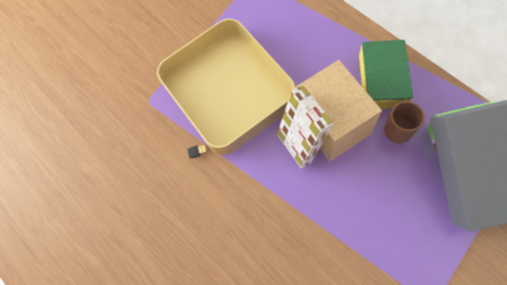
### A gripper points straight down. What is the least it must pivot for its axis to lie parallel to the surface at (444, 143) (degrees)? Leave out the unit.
0

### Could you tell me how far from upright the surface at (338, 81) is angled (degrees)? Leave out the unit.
90

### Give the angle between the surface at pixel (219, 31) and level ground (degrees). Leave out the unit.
90

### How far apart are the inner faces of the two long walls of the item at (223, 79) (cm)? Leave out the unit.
17

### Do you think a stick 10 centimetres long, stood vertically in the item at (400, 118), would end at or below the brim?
No

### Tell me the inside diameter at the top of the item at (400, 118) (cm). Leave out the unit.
4

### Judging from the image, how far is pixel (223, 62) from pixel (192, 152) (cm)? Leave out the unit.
18

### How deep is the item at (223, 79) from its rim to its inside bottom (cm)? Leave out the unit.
4

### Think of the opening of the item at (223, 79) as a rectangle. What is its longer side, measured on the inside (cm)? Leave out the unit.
20

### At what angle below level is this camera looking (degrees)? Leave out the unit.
70

